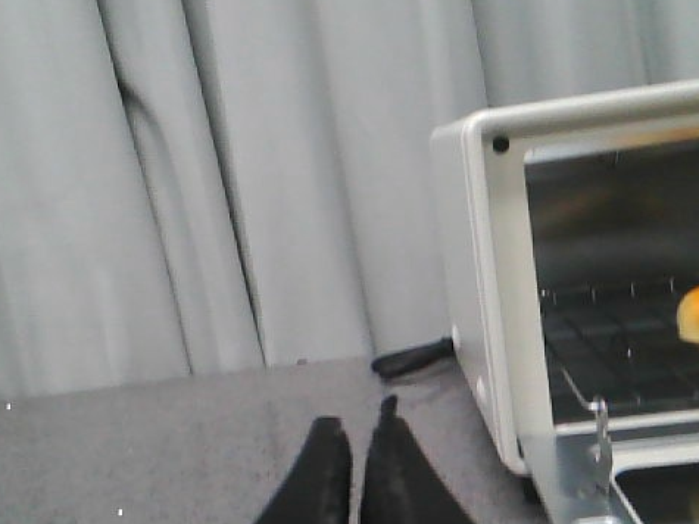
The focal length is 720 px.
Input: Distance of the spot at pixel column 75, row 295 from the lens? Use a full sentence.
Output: Judging by eye, the spot at pixel column 75, row 295 is 70.3 cm from the camera.
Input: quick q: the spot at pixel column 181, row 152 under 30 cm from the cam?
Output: no
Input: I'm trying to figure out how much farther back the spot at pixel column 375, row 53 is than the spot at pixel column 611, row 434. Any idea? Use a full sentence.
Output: Subtracting the depth of the spot at pixel column 611, row 434 from that of the spot at pixel column 375, row 53 gives 32.7 cm.
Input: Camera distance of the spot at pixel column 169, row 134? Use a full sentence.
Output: The depth of the spot at pixel column 169, row 134 is 67.4 cm.
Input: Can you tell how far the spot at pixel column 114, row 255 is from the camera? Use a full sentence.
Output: The spot at pixel column 114, row 255 has a depth from the camera of 69.3 cm.
